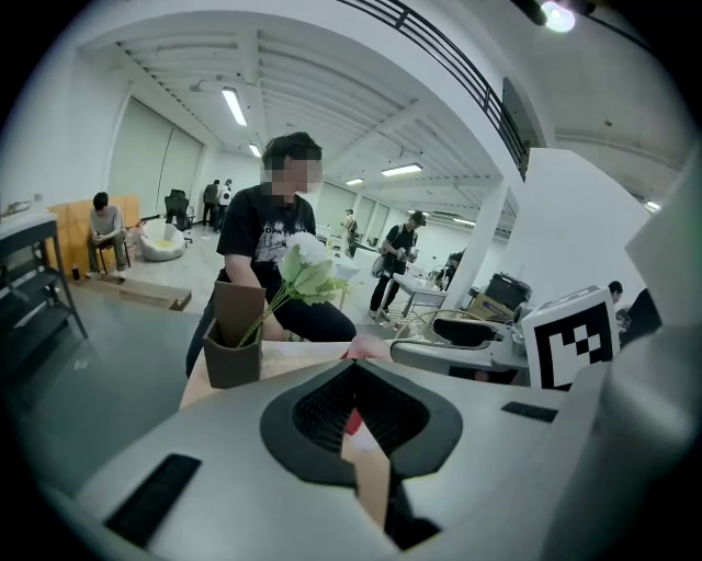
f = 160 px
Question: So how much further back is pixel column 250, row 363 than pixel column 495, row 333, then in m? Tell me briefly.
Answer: About 0.064m further away.

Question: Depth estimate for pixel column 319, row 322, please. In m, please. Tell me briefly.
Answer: It's roughly 0.652m from the lens.

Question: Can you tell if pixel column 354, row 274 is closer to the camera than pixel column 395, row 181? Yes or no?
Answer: Yes

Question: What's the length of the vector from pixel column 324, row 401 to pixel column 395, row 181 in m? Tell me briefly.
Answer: Looks like 5.139m.

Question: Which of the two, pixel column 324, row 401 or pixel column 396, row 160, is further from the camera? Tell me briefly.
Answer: That's pixel column 396, row 160.

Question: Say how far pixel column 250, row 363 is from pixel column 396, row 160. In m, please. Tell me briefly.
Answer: The distance is about 4.005m.

